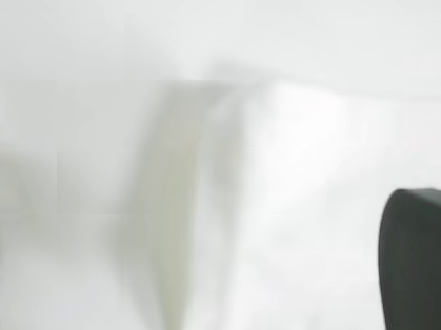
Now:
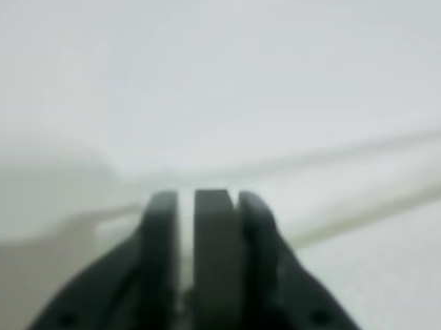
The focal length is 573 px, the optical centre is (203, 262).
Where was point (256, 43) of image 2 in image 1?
[374, 180]
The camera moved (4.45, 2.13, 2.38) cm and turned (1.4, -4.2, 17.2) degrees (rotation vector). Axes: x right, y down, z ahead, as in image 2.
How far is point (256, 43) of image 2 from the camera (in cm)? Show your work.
In image 1: (374, 180)
Lens distortion: small
Corrected for the turn = (374, 180) rotated by (-1.4, 4.2, -17.2) degrees = (389, 138)
Shift in x = 389 - 256 = 133 px
Pixels from centre = 389 - 203 = 186 px
Depth = (focal length * move right - pixels from centre * move ahead) / shift = (573 * 4.45 - 186 * 2.38) / 133 = (2549.85 - 442.68) / 133 = 2107.17 / 133 = 15.8 cm
